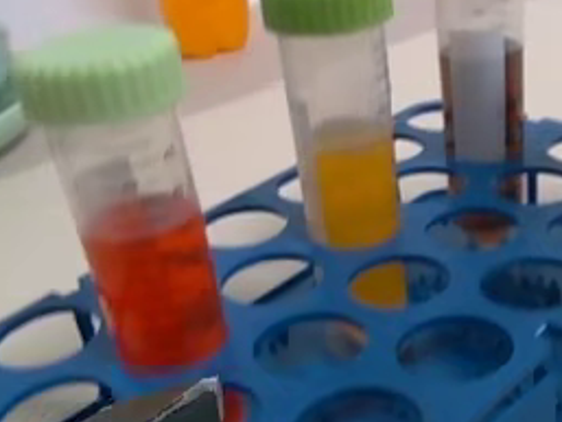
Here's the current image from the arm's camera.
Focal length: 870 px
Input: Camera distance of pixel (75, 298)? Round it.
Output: 25 centimeters.
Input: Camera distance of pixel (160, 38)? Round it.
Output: 20 centimeters.
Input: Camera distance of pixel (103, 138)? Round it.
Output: 19 centimeters.
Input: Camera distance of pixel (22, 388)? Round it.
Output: 22 centimeters.
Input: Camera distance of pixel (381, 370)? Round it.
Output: 20 centimeters.
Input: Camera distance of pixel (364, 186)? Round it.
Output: 25 centimeters.
